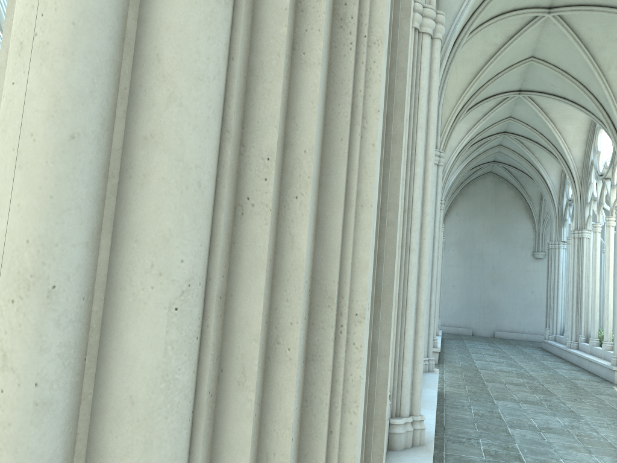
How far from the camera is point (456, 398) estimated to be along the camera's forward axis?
850 centimetres

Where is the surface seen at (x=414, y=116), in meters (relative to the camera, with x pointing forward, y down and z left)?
(4.55, -0.98, -0.90)

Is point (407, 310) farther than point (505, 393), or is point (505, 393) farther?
point (505, 393)

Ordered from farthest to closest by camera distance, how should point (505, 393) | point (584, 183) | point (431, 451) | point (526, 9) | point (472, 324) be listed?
1. point (472, 324)
2. point (584, 183)
3. point (526, 9)
4. point (505, 393)
5. point (431, 451)

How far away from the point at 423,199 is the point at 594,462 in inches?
136

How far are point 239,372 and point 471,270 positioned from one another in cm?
2590

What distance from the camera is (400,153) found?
1.20 metres

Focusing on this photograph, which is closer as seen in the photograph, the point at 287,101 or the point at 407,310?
the point at 287,101

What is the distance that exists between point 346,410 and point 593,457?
617 cm

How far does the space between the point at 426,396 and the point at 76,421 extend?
253 inches

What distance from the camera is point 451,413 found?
7380mm

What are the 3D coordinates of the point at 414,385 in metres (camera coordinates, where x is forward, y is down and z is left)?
(4.39, 1.26, -0.87)

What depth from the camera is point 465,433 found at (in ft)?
20.7

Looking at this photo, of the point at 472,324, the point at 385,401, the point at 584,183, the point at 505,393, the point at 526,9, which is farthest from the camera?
the point at 472,324

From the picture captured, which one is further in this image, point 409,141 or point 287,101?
point 409,141

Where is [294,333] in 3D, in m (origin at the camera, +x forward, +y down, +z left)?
(0.71, 0.14, 0.02)

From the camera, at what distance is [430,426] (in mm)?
5013

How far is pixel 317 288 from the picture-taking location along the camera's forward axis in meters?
0.75

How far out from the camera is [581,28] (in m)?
11.6

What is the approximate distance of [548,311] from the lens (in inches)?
791

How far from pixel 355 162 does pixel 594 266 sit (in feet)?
54.5

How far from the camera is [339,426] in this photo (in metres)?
0.74

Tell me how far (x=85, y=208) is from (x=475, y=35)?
10690mm
